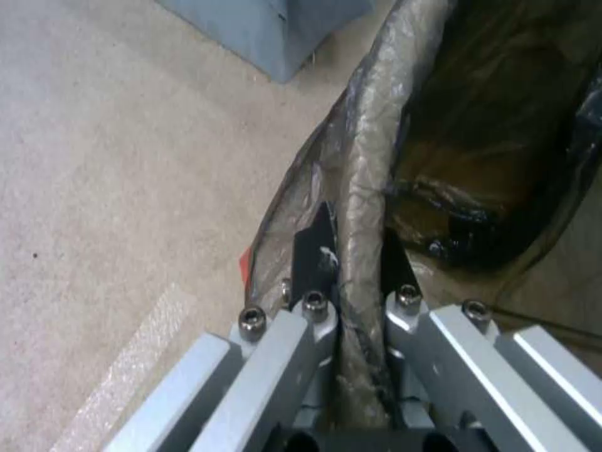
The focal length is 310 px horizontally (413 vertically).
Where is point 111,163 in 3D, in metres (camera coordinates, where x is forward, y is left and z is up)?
(0.516, 0.319, 0.086)

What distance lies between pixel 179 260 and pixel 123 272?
0.078 m

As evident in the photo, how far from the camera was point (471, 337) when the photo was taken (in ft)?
0.243

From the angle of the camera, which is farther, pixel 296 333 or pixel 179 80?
pixel 179 80

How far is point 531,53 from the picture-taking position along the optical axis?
170 millimetres

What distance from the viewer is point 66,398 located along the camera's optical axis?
379mm

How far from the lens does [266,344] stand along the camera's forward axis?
77mm

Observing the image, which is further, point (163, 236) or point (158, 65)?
point (158, 65)

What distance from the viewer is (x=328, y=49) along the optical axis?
0.635 m

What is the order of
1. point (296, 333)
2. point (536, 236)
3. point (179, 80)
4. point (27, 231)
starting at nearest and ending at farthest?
1. point (296, 333)
2. point (536, 236)
3. point (27, 231)
4. point (179, 80)

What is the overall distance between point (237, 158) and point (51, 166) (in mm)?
309

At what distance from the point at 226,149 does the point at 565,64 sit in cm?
45.9

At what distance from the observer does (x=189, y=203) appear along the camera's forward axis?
19.38 inches

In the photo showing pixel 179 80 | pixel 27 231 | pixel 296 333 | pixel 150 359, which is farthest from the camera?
pixel 179 80

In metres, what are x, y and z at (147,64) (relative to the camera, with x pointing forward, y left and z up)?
(0.609, 0.305, 0.250)

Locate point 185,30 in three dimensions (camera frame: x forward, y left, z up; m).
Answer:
(0.648, 0.245, 0.320)

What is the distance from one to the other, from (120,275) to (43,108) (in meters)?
0.322

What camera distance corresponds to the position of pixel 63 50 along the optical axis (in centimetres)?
61.8

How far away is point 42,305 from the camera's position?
16.59 inches

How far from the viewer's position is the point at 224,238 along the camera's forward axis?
0.470 m

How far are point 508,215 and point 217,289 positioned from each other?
353mm

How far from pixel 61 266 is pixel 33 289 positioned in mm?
39

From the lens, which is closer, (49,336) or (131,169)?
(49,336)
